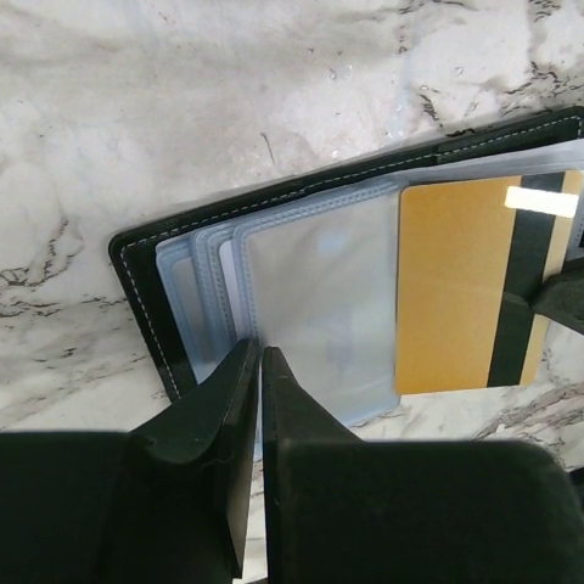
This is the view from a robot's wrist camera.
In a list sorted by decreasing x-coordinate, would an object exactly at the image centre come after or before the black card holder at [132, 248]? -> before
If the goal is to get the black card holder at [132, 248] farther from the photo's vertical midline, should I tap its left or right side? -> right
